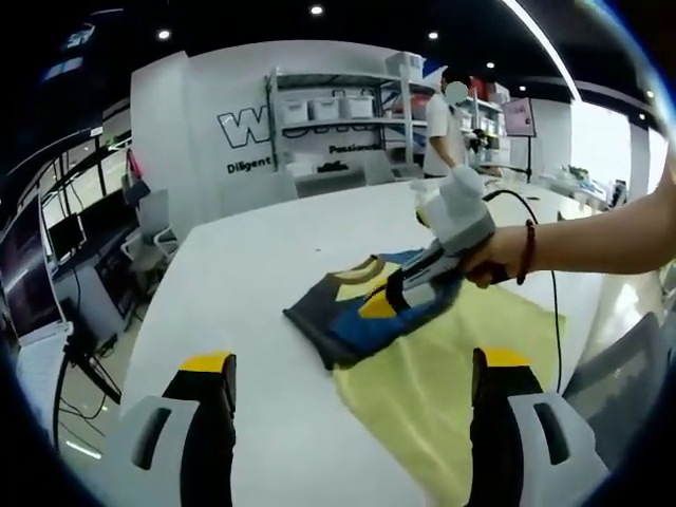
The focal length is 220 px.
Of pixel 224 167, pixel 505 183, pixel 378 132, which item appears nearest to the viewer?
pixel 505 183

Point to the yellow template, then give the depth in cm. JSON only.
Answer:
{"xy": [454, 370], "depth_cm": 24.0}

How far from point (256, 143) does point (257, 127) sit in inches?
7.85

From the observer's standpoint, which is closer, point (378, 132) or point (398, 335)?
point (398, 335)

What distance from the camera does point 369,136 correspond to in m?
2.850

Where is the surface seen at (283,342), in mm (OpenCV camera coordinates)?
(-91, 137, 317)

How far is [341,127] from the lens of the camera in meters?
2.640

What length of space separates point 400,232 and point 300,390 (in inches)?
19.97

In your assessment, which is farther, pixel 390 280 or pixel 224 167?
pixel 224 167

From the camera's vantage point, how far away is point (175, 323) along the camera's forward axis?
1.145ft

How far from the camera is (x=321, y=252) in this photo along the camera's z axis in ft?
1.855

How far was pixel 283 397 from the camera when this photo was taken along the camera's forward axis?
0.762ft

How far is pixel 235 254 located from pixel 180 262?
0.725 feet

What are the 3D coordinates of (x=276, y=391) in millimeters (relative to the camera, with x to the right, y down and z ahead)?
(-86, 178, 241)

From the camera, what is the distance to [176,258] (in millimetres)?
629

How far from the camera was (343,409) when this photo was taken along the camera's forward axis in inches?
8.53

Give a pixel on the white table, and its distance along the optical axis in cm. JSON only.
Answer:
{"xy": [254, 275], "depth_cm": 49.6}

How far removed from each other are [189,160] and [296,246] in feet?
7.658

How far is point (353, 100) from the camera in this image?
6.212ft
